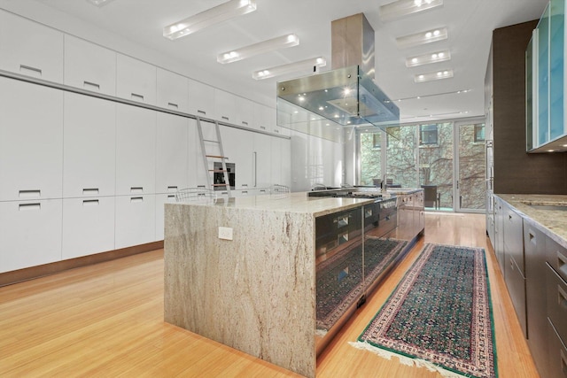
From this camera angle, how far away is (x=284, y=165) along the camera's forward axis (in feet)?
23.8

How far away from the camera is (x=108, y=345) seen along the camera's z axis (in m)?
1.90

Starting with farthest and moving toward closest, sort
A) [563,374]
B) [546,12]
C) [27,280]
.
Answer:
1. [27,280]
2. [546,12]
3. [563,374]

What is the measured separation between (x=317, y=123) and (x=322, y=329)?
8.12 feet

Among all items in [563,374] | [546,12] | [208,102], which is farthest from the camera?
[208,102]

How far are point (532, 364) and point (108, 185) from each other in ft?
14.4

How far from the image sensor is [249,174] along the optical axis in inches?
241

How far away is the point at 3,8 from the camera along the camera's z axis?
9.78 ft

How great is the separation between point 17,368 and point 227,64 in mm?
4475

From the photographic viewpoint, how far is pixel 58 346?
1889 millimetres

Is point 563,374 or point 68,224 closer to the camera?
point 563,374

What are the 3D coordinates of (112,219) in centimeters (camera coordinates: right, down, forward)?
(-224, 41, 396)

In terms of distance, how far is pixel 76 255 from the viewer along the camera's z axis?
3611 millimetres

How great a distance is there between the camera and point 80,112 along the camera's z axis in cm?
361

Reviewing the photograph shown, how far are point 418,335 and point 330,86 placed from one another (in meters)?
2.20

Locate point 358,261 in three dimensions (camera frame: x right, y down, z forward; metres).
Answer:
(0.57, 0.56, 2.32)

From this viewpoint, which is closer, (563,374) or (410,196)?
(563,374)

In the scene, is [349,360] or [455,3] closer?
[349,360]

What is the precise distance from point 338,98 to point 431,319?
210cm

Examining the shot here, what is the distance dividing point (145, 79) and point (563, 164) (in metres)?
5.33

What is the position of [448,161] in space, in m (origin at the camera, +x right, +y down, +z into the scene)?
(5.00, -0.83, 9.13)

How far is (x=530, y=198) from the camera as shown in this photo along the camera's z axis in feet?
9.52

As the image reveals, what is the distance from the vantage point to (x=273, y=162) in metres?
6.84
